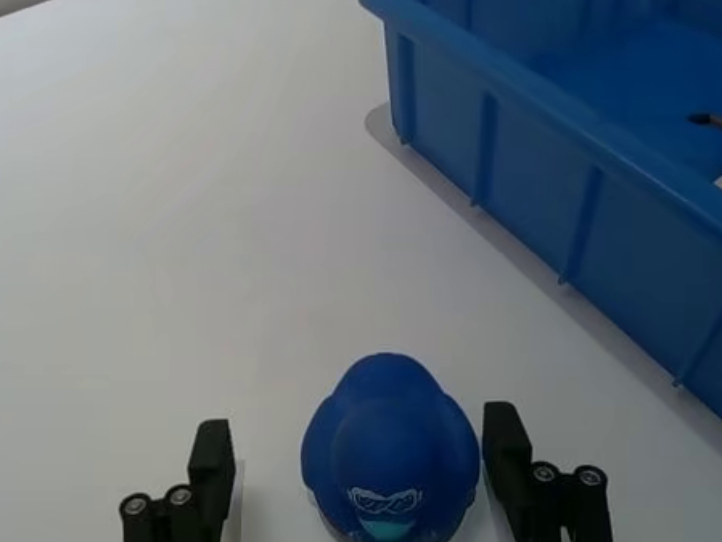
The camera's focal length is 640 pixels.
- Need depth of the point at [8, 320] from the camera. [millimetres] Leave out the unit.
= 218
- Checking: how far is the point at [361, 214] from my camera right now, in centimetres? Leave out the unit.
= 24.8
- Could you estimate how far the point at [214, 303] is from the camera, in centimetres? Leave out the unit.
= 22.0
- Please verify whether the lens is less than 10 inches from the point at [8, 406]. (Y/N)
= Y
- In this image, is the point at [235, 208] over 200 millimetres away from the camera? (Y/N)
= Y
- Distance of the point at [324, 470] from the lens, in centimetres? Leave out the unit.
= 16.4
